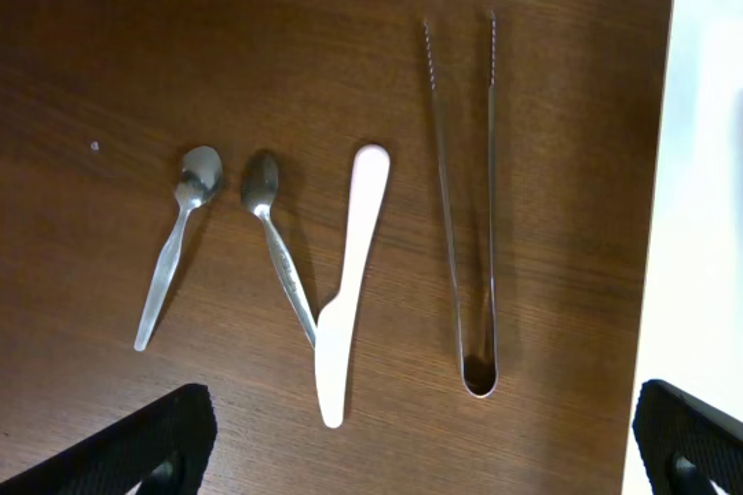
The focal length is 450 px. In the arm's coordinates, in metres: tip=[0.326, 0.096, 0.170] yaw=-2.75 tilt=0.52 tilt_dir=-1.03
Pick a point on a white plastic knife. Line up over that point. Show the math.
White plastic knife: pixel (336, 321)
Spot straight below the gripper: (451, 321)
Error right in the image ≈ -0.071 m
Error up in the image ≈ -0.001 m
Image right, in the arm's axes = (cos(yaw), sin(yaw)) = (cos(-2.75), sin(-2.75)) = (-0.924, -0.382)
Image up, in the arm's axes = (-sin(yaw), cos(yaw)) = (0.382, -0.924)
Move = error right × image right + error up × image up = -0.071 × (-0.924, -0.382) + (-0.001) × (0.382, -0.924) = (0.065, 0.028) m
New position = tip + move = (0.326, 0.096) + (0.065, 0.028) = (0.391, 0.124) m
Distance to move = √(0.065² + 0.028²) = 0.071 m
Lined up before the move (within 0.02 m)? 0.071 ≥ 0.02, so no
